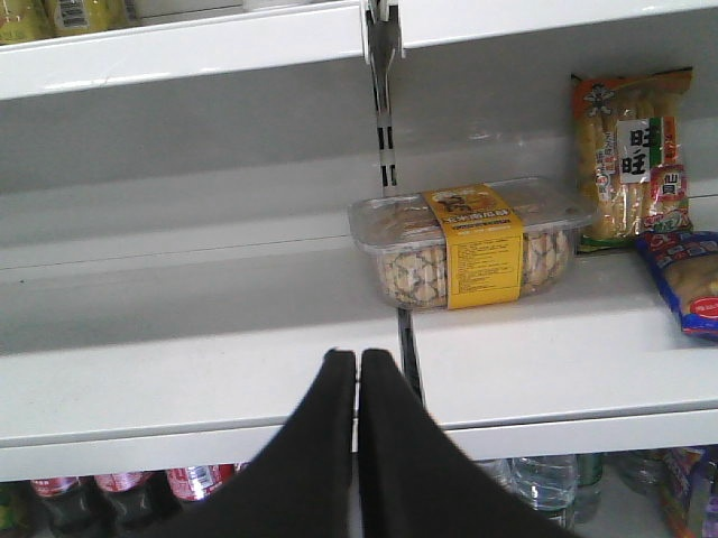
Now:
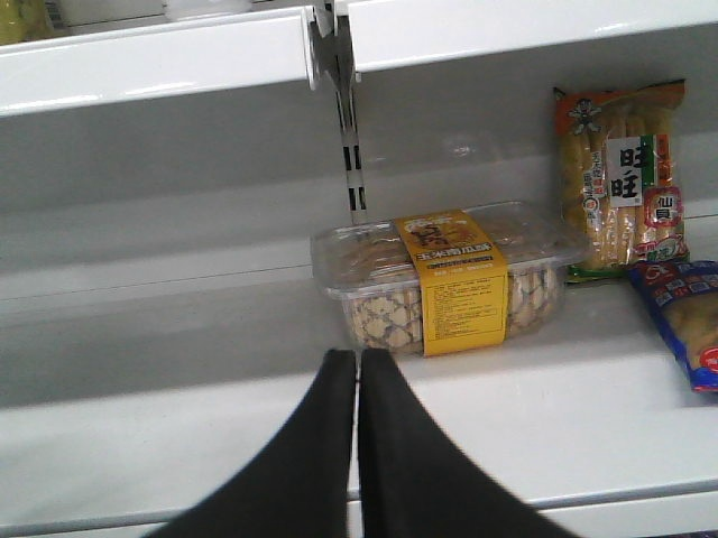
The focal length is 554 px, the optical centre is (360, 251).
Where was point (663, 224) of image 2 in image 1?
[668, 198]
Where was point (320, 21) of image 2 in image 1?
[373, 11]
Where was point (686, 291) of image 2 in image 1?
[684, 255]
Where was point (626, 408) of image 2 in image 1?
[624, 349]
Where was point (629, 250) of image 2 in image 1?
[637, 222]
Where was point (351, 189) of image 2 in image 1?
[384, 167]
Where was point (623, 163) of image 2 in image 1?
[632, 142]
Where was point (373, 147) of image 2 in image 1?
[404, 128]
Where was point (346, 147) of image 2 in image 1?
[380, 128]
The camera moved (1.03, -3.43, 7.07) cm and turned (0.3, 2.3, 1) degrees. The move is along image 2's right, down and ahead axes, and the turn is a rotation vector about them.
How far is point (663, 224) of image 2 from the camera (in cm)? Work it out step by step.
In image 1: (668, 198)
Lens distortion: small
Corrected for the turn = (668, 198) rotated by (-0.3, -2.3, -1) degrees = (638, 197)
Shift in y = 197 − 224 = -27 px
Pixels from centre = 197 − 251 = -54 px
Depth = (focal length × move down − pixels from centre × move ahead) / shift = (554 × (-3.43) − (-54) × 7.07) / (-27) = (-1900.22 − (-381.78)) / (-27) = -1518.44 / (-27) = 56.2 cm
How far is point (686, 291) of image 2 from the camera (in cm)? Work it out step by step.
In image 1: (684, 255)
Lens distortion: small
Corrected for the turn = (684, 255) rotated by (-0.3, -2.3, -1) degrees = (655, 252)
Shift in y = 252 − 291 = -39 px
Pixels from centre = 252 − 251 = 1 px
Depth = (focal length × move down − pixels from centre × move ahead) / shift = (554 × (-3.43) − 1 × 7.07) / (-39) = (-1900.22 − 7.07) / (-39) = -1907.29 / (-39) = 48.9 cm
